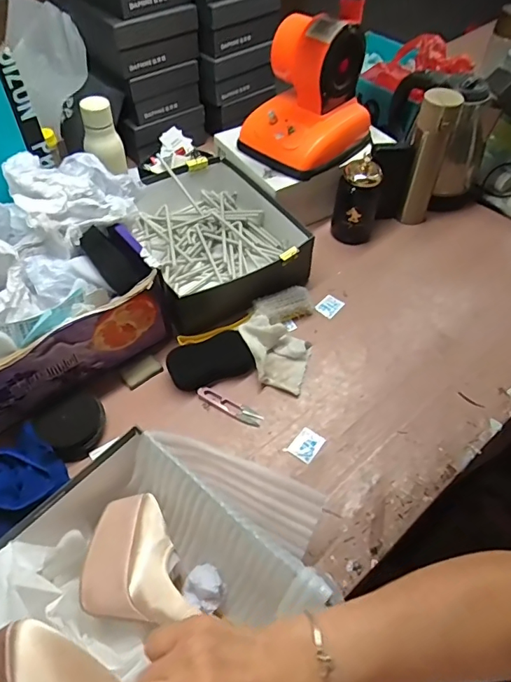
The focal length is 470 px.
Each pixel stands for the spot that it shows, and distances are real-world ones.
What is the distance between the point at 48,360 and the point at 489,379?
63.0cm

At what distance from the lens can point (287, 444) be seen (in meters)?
0.65

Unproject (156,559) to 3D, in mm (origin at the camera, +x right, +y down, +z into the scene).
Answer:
(-103, 226, 490)

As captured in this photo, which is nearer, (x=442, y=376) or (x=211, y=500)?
(x=211, y=500)

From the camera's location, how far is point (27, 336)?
1.915 ft

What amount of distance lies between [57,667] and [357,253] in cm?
76.9

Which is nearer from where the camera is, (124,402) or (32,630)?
(32,630)

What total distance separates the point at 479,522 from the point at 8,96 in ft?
4.31

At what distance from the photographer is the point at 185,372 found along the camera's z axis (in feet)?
2.29

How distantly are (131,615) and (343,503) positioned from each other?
27.6cm

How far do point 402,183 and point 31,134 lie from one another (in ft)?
2.08

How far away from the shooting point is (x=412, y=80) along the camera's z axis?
2.913ft

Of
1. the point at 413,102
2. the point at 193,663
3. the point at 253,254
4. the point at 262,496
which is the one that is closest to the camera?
the point at 193,663

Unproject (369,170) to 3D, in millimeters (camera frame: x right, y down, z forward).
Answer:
(194, -289, 800)

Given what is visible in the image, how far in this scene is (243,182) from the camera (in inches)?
35.48

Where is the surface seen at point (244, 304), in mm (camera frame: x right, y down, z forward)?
(-18, -60, 770)

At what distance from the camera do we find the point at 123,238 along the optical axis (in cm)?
69.0

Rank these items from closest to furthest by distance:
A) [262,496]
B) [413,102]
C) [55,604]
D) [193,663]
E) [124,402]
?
[193,663] → [55,604] → [262,496] → [124,402] → [413,102]

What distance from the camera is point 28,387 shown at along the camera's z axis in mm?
622

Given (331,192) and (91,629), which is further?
(331,192)

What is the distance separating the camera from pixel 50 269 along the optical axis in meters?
0.64

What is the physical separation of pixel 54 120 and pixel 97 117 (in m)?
0.31

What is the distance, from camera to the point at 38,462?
59.4cm
